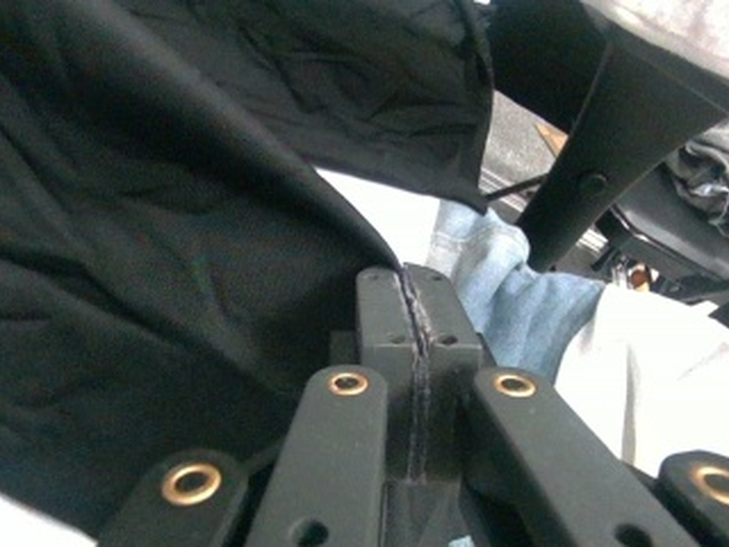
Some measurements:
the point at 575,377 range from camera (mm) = 290
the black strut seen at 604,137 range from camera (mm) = 424
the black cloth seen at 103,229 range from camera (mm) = 144
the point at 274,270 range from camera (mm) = 160
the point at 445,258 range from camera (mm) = 318
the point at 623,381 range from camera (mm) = 282
